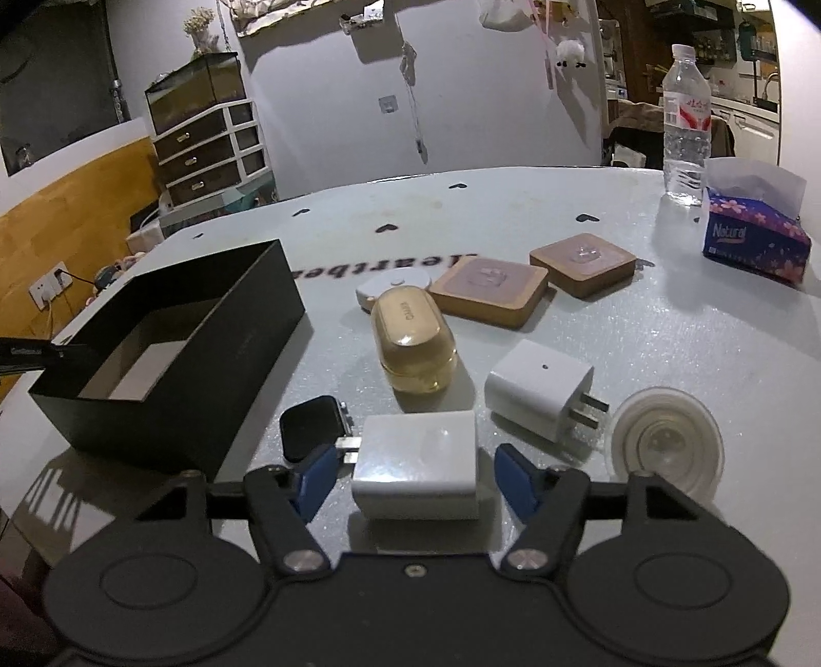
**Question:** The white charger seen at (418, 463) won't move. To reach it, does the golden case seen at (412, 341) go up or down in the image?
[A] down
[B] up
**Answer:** [A] down

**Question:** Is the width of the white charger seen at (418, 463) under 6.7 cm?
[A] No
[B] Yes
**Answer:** [B] Yes

